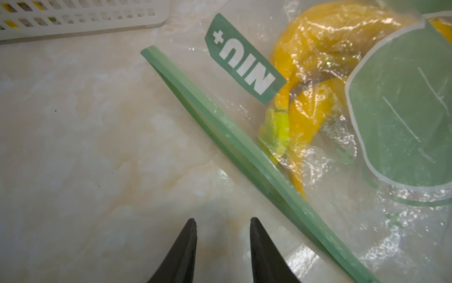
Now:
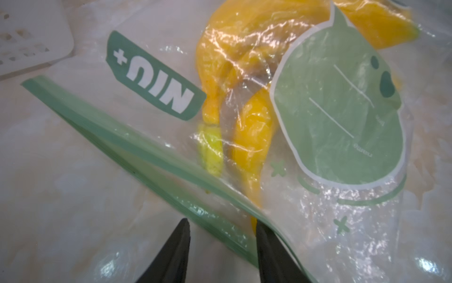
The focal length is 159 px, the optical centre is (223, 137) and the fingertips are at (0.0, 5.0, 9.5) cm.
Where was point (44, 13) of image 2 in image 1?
out of view
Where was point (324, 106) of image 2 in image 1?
[396, 107]
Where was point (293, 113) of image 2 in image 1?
[365, 109]
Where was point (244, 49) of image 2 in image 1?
[330, 42]
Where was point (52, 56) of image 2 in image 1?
[152, 21]
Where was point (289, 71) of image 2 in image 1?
[370, 68]
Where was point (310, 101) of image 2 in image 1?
[384, 100]
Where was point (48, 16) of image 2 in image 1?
out of view
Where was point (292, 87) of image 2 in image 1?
[368, 83]
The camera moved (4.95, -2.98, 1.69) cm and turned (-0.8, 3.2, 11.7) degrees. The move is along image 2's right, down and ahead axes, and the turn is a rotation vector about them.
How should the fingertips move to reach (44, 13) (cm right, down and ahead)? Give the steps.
In image 1: out of view, so can't triangulate
Depth by eye ≈ 12.4 cm
Right of the camera ≈ -14.1 cm
Down from the camera ≈ -9.1 cm
From the fingertips = (right, down, depth) − fingertips = (-14.1, -9.1, 12.4) − (0.0, 5.0, 9.5) = (-14.1, -14.1, 2.9) cm
Between the fingers? no
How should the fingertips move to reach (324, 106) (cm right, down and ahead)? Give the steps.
In image 1: (396, 107)
Lens distortion: small
With the camera's turn undone = (396, 107) rotated by (0.8, -3.2, -11.7) degrees = (369, 75)
Disparity in x = 369 − 324 = 45 px
Pixels from centre = 369 − 223 = 146 px
Depth = (focal length × move right − pixels from centre × move ahead) ÷ disparity = (159 × 4.95 − 146 × 1.69) ÷ 45 = (787.05 − 246.74) ÷ 45 = 540.31 ÷ 45 = 12.0 cm
Right of the camera = (x − centre x) × depth ÷ focal length = (324 − 223) × 12.0 ÷ 159 = 7.6 cm
Down from the camera = (y − centre y) × depth ÷ focal length = (106 − 137) × 12.0 ÷ 159 = -2.3 cm
From the fingertips = (right, down, depth) − fingertips = (7.6, -2.3, 12.0) − (0.0, 5.0, 9.5) = (7.6, -7.3, 2.5) cm
Between the fingers? no
